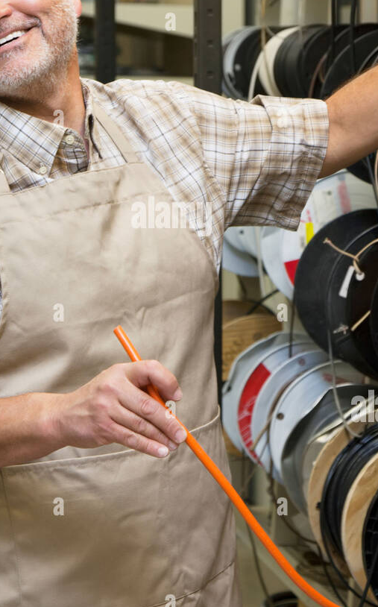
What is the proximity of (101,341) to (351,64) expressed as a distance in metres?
0.90

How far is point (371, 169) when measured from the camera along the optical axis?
214cm

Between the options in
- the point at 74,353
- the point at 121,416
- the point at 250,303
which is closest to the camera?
the point at 121,416

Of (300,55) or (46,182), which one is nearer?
(46,182)

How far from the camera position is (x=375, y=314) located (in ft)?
6.72

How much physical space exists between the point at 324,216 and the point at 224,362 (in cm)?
80

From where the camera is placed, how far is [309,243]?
2.40 meters

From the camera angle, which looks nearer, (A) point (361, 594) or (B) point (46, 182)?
(B) point (46, 182)

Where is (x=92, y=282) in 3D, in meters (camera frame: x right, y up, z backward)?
(-0.14, 0.03, -1.61)

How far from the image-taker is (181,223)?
5.65ft

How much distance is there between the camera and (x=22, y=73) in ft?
5.34

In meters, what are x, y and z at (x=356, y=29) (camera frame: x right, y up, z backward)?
(0.35, 0.57, -2.33)

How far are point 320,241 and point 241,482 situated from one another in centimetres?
128

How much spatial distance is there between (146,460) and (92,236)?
33cm

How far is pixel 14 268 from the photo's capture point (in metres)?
1.56

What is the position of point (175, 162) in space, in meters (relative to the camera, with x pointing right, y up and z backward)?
(-0.02, 0.22, -1.75)

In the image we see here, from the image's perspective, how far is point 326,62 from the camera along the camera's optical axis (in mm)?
2512

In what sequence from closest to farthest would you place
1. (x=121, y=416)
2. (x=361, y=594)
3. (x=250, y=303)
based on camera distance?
(x=121, y=416)
(x=361, y=594)
(x=250, y=303)

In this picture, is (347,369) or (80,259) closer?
(80,259)

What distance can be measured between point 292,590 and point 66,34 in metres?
1.72

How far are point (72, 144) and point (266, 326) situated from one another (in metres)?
1.56

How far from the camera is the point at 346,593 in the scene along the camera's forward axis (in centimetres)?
257

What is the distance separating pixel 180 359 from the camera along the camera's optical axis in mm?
1690
